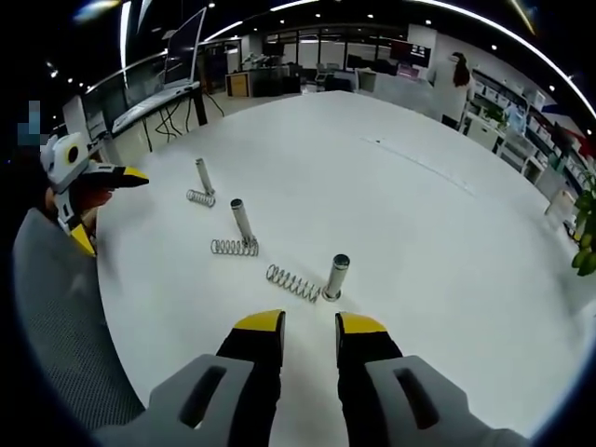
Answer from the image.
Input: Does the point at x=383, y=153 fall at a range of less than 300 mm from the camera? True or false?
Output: false
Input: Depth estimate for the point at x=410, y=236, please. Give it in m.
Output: 0.221 m
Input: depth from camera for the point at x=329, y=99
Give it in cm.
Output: 71.1 cm
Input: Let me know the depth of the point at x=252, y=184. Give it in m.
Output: 0.281 m
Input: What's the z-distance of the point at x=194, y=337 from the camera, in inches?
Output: 5.4 in
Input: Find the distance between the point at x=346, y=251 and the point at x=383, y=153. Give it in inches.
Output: 10.5 in
